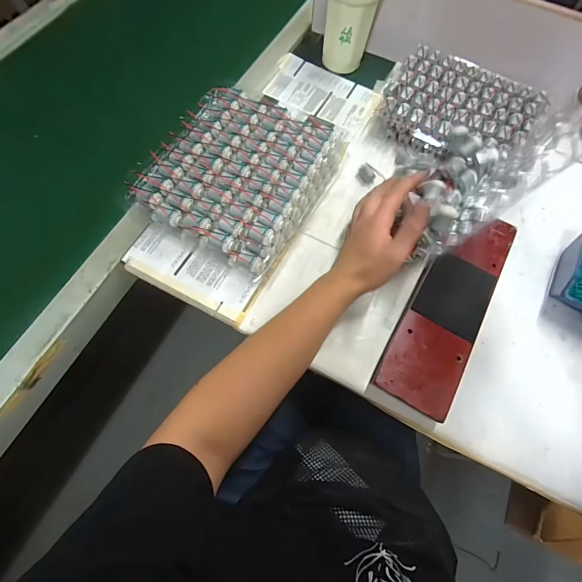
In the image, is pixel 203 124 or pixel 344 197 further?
pixel 344 197

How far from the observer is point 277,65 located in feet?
1.92

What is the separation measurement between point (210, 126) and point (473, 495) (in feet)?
4.11

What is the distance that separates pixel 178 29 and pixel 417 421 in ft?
4.51

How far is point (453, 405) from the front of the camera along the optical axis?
14.22 inches

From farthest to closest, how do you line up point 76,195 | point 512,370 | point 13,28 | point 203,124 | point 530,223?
point 76,195 → point 13,28 → point 530,223 → point 203,124 → point 512,370

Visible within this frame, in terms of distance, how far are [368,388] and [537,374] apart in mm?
209

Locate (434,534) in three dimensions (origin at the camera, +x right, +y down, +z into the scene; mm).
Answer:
(150, 255, 339)

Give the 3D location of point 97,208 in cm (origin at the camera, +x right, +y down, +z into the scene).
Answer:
(-58.1, -24.6, 97.4)

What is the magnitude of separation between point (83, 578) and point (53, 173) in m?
0.90

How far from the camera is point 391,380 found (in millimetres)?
361

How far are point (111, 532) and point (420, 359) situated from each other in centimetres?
33.2

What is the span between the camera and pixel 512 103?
506 millimetres

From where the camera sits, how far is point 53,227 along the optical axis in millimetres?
833

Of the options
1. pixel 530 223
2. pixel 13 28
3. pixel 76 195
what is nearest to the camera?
pixel 530 223

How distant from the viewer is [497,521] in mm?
994

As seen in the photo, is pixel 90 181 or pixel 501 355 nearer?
pixel 501 355

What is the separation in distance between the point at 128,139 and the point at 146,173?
86.0 cm

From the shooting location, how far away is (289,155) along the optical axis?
1.381 feet

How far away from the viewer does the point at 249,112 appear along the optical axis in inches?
17.53

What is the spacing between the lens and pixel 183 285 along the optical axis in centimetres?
42.1

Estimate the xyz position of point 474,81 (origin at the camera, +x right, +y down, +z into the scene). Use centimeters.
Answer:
(29.5, -33.7, 52.1)

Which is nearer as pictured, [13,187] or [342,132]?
[342,132]
